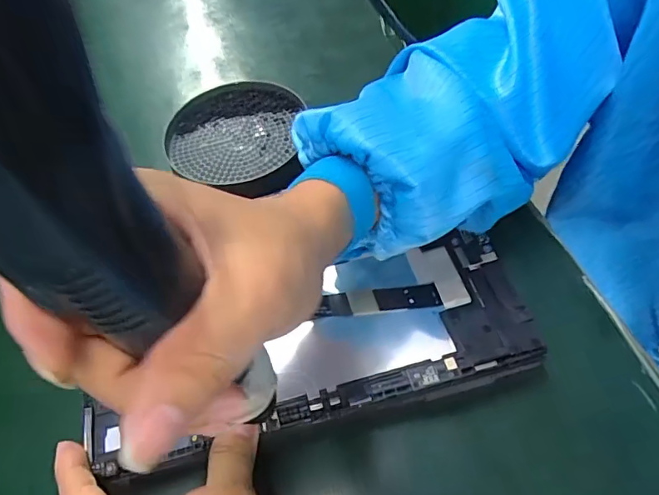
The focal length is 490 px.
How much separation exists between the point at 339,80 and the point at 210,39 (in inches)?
5.60

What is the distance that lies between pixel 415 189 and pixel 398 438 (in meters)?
0.134

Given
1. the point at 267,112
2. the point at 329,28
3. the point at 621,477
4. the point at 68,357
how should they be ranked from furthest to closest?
the point at 329,28, the point at 267,112, the point at 621,477, the point at 68,357

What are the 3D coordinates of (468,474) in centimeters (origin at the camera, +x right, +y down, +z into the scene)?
(6.8, 11.2, 24.4)

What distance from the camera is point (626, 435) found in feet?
0.819

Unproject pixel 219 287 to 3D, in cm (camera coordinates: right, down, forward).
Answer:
(-3.1, 1.1, 13.4)

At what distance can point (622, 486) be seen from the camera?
0.239 m

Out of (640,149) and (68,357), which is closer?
(68,357)

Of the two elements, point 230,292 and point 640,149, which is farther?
point 640,149

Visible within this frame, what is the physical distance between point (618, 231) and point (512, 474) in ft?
0.580

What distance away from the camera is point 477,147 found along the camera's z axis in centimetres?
21.3

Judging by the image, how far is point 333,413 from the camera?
0.792 feet

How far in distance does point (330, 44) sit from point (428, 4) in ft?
1.457

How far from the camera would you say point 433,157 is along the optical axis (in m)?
0.202

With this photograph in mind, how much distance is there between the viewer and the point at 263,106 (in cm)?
38.6

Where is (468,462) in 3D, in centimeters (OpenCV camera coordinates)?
(6.9, 10.7, 24.7)

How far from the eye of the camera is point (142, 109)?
1.482 feet

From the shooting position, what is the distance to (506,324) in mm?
255

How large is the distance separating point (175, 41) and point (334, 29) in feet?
0.510

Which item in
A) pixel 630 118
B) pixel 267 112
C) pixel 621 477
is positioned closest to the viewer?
pixel 621 477

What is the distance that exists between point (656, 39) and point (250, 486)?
0.931 ft

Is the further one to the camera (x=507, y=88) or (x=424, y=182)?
(x=507, y=88)

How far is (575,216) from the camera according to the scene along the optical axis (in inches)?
13.22
